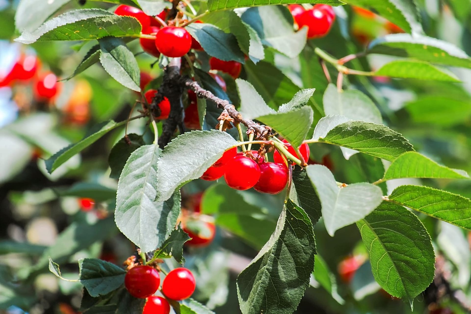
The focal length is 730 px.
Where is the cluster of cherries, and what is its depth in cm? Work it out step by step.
Pixel: (254, 170)
Edge pixels: (203, 174), (308, 157)
Size in pixels = √((308 - 203)² + (174 - 157)²) = 106 px
Real size ≈ 5.8 cm
Distance from the camera = focal length · real size / size in pixels = 730 · 5.8 / 106 = 39.9 cm
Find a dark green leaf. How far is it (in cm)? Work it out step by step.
Pixel: (393, 253)
Edge pixels: (381, 204), (416, 295)
Size in pixels = √((416 - 381)² + (295 - 204)²) = 97 px
Real size ≈ 5.4 cm
Distance from the camera = focal length · real size / size in pixels = 730 · 5.4 / 97 = 40.6 cm
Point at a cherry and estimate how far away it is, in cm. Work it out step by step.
Pixel: (241, 173)
Edge pixels: (224, 177), (259, 168)
Size in pixels = √((259 - 224)² + (177 - 168)²) = 36 px
Real size ≈ 1.9 cm
Distance from the camera = focal length · real size / size in pixels = 730 · 1.9 / 36 = 38.5 cm
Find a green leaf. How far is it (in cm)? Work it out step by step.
Pixel: (83, 27)
Edge pixels: (15, 40), (138, 22)
Size in pixels = √((138 - 15)² + (40 - 22)²) = 124 px
Real size ≈ 7.2 cm
Distance from the camera = focal length · real size / size in pixels = 730 · 7.2 / 124 = 42.4 cm
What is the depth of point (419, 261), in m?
0.405
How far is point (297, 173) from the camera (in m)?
0.404
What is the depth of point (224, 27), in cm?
46.3
